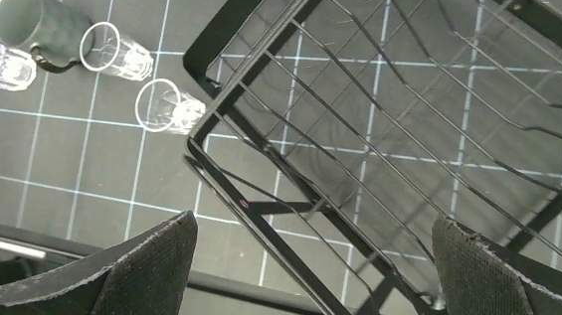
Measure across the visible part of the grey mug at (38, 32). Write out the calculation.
True size ≈ 8.5 cm
Edge pixels: (27, 52), (56, 0)
Size in the image = √((56 − 27)² + (52 − 0)²) = 60 px
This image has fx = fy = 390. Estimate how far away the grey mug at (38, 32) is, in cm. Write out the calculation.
Depth = focal length × true size / size in the image = 390 × 8.5 / 60 = 55.2 cm
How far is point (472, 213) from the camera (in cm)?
41.5
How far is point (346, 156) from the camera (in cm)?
46.1
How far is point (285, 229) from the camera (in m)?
0.475
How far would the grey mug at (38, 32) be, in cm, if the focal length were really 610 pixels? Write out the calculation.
Depth = focal length × true size / size in the image = 610 × 8.5 / 60 = 86.4 cm
